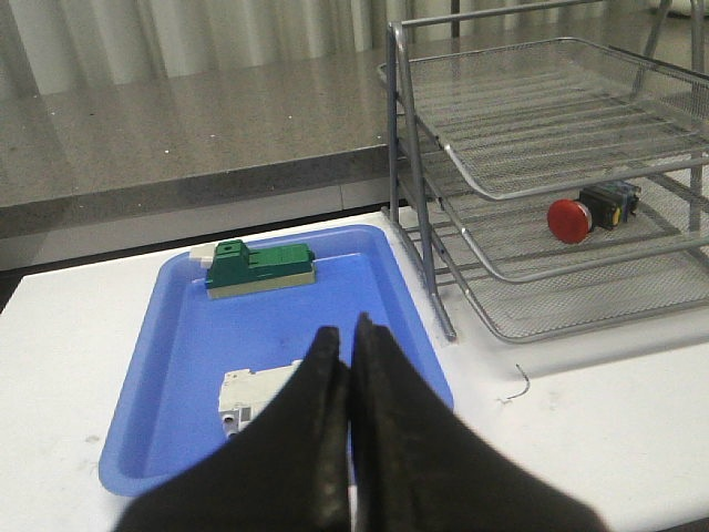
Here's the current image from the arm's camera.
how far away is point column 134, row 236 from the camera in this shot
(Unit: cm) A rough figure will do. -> about 71 centimeters
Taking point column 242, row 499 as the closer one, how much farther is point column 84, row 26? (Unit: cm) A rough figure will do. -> about 109 centimeters
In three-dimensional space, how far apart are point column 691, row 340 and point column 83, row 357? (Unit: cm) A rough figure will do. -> about 56 centimeters
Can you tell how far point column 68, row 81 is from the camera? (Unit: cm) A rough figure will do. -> about 119 centimeters
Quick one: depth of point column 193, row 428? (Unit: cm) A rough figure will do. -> about 44 centimeters
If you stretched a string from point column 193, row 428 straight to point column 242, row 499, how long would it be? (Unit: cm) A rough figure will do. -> about 42 centimeters
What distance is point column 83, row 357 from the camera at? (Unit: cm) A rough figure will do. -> about 54 centimeters
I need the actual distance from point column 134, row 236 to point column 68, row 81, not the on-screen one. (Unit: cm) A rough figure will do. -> about 68 centimeters
